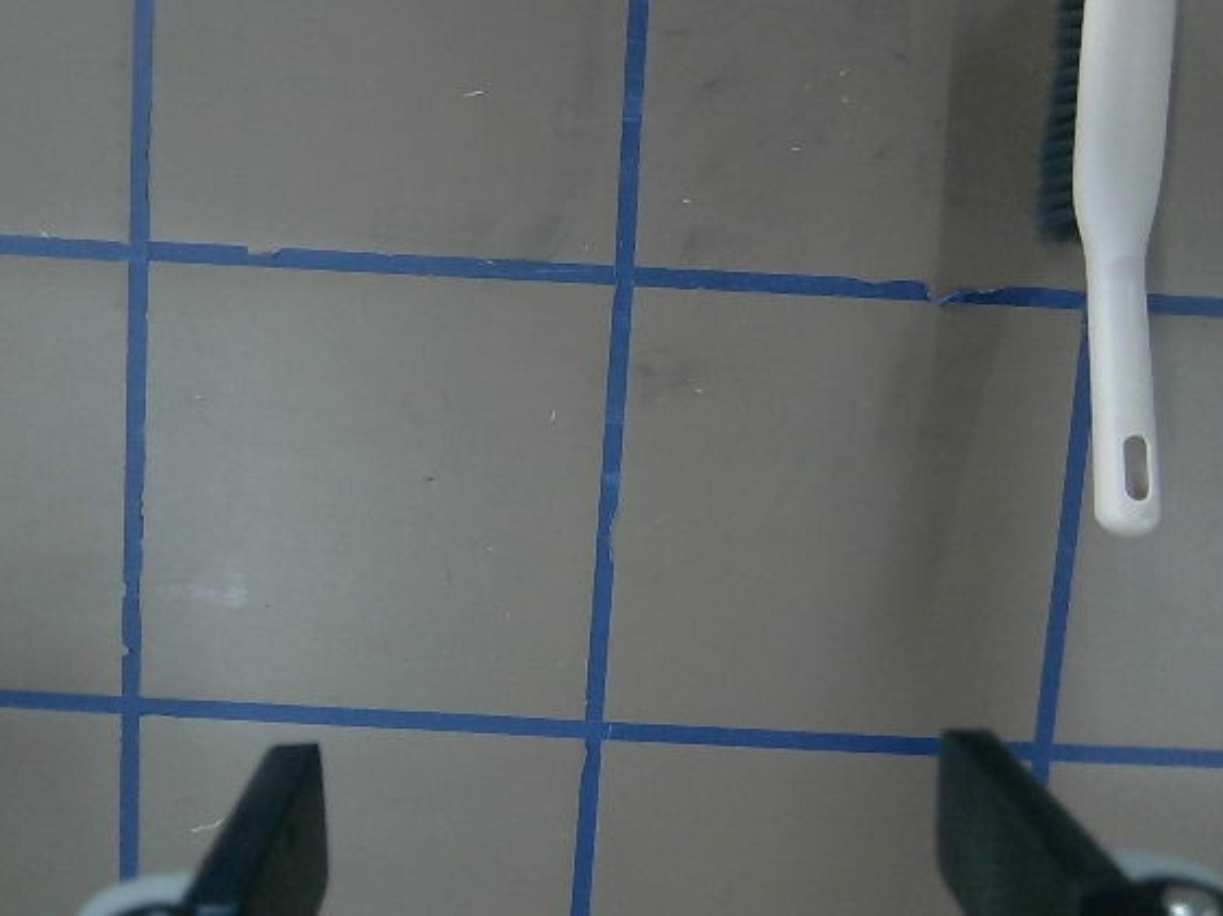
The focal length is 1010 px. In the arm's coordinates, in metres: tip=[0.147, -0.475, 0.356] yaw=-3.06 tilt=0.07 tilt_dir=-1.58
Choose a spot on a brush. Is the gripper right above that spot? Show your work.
Brush: pixel (1106, 127)
Spot straight below the gripper: (574, 483)
Offset right in the image ≈ 0.239 m
Offset up in the image ≈ 0.160 m
Image right, in the arm's axes = (cos(yaw), sin(yaw)) = (cos(-3.06), sin(-3.06)) = (-0.997, -0.082)
Image up, in the arm's axes = (-sin(yaw), cos(yaw)) = (0.082, -0.997)
Move = offset right × image right + offset up × image up = 0.239 × (-0.997, -0.082) + 0.160 × (0.082, -0.997) = (-0.225, -0.179) m
New position = tip + move = (0.147, -0.475) + (-0.225, -0.179) = (-0.078, -0.654) m
Length of the move = √((-0.225)² + (-0.179)²) = 0.288 m
Lined up (within 0.02 m)? 0.288 ≥ 0.02, so no
